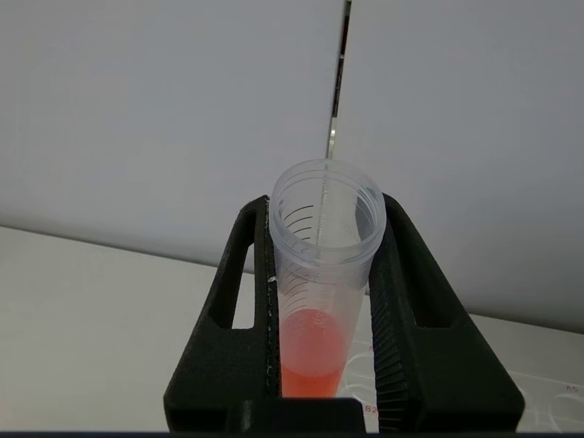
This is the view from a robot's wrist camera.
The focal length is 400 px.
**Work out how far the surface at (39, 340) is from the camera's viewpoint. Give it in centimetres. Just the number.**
30.3

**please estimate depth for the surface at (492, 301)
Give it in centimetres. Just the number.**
35.0

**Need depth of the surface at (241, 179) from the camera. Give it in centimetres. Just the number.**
31.7

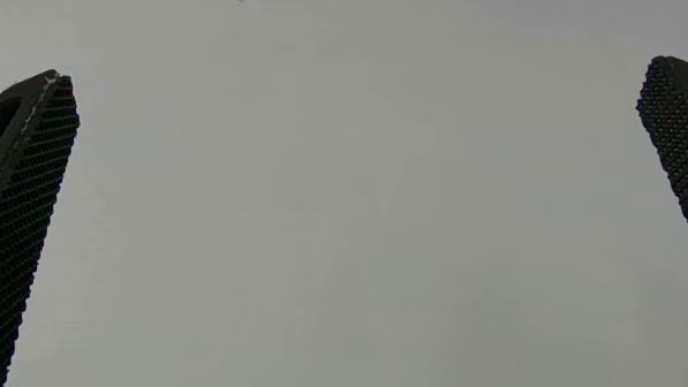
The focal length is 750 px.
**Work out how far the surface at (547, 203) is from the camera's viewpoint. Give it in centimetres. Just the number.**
30.9

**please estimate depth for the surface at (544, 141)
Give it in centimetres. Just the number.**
33.7

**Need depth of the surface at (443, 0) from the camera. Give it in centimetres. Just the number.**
42.3

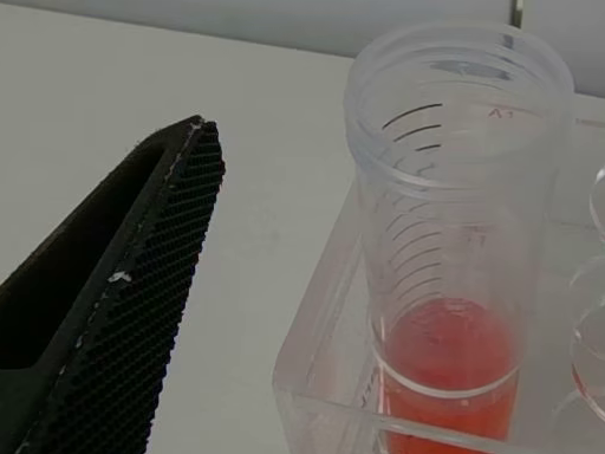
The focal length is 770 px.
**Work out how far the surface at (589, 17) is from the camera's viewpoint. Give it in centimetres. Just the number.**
26.4

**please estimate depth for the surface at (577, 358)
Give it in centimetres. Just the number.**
18.6

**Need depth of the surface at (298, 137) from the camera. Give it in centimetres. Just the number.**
27.5

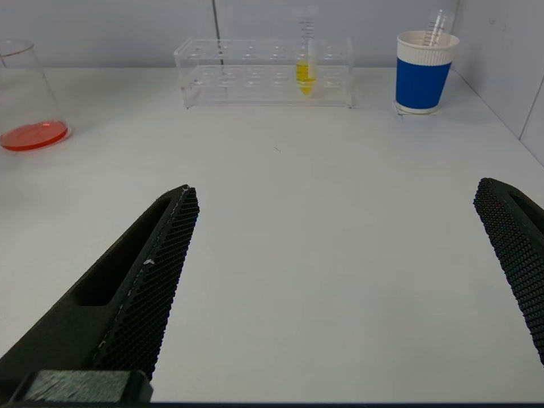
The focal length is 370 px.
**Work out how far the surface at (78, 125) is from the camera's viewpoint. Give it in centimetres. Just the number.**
50.5

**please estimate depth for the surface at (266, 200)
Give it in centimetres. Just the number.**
35.6

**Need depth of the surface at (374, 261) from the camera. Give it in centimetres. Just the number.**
28.4

